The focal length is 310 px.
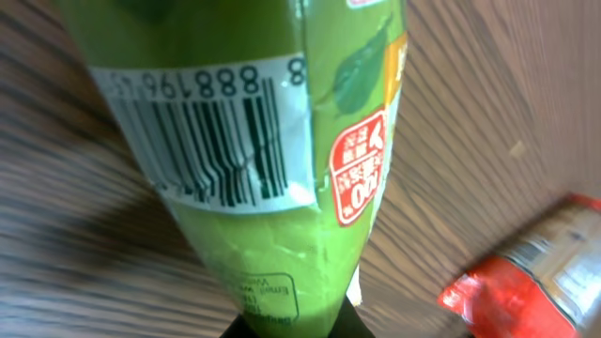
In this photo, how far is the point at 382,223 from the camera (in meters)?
0.166

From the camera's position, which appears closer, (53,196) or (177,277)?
(53,196)

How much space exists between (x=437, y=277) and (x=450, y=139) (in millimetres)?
106

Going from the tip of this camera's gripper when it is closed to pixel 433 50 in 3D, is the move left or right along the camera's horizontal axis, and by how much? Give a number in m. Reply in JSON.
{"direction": "right", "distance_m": 0.068}

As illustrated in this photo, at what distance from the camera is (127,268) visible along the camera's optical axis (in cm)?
9.6

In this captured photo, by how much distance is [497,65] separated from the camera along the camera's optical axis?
0.623 ft

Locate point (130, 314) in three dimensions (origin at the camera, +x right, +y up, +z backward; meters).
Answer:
(-0.056, -0.049, -0.100)

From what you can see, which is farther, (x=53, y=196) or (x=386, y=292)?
(x=386, y=292)

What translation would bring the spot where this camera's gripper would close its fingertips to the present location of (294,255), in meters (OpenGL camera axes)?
(0.000, 0.019, 0.040)

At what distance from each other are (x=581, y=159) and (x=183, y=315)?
0.453 metres

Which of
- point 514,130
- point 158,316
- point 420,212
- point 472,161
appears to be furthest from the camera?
point 514,130

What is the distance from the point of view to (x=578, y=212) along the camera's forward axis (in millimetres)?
319

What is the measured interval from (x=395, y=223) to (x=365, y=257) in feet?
0.087

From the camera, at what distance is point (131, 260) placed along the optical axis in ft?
0.315

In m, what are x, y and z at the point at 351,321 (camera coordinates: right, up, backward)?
(0.011, -0.030, -0.060)

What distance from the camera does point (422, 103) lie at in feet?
0.517

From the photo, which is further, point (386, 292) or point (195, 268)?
point (386, 292)

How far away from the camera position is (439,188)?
189 millimetres

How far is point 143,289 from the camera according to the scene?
3.97 inches

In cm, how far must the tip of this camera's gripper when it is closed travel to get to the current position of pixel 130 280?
5.4

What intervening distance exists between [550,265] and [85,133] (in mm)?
333

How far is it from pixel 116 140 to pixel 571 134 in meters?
0.400

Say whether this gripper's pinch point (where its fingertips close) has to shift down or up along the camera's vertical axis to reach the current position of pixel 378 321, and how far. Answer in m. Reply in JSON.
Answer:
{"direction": "down", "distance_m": 0.062}

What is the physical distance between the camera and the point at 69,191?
8.2 centimetres

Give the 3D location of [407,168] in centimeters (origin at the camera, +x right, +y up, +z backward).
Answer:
(5.9, 0.0, -16.5)

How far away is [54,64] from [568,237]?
38.6 cm

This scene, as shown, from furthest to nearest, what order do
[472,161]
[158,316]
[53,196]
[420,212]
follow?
[472,161]
[420,212]
[158,316]
[53,196]
